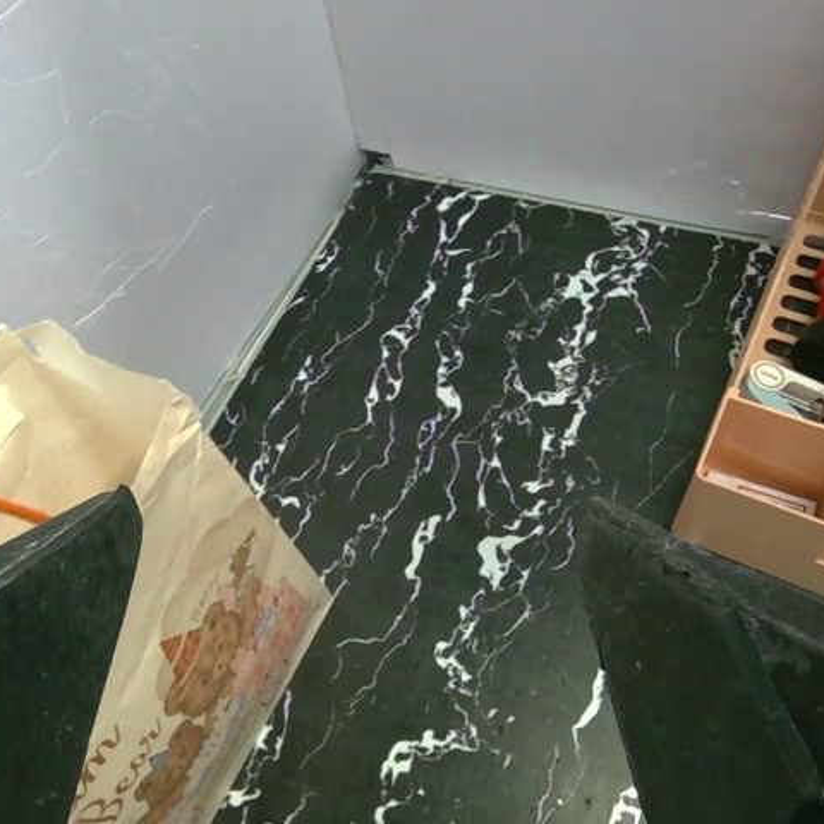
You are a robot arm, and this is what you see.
**Looking at the image, does the paper bag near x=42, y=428 sit to the right of the end effector? (Y/N)**
N

**How far to go forward till I'm level with the paper bag? Reply in plain English.**
It's 168 mm.

